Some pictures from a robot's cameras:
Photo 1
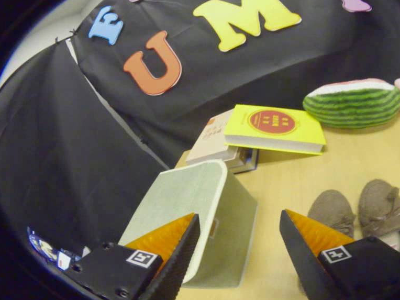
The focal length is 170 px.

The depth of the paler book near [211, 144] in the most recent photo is 0.535 metres.
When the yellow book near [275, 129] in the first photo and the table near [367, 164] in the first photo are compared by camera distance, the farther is the yellow book.
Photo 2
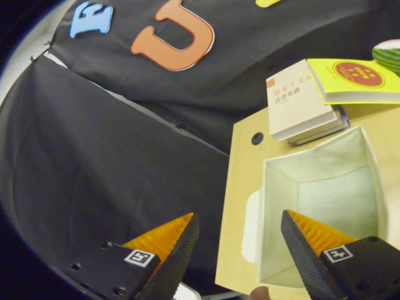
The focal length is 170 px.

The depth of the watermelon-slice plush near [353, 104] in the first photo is 0.279 metres.
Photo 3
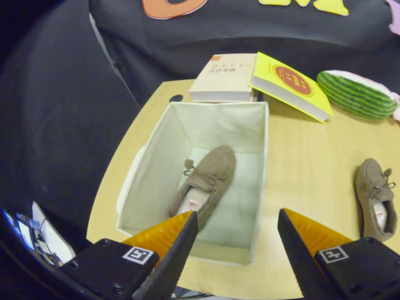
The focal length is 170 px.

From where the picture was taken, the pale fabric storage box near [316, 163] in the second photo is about 0.267 metres away.
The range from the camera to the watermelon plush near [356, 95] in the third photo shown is 0.312 metres.
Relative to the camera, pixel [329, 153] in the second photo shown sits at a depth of 0.228 metres.
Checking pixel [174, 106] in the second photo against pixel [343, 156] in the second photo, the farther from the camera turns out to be pixel [174, 106] in the second photo.
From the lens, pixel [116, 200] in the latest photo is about 0.458 metres away.
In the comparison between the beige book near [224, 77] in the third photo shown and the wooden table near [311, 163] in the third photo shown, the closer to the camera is the wooden table.
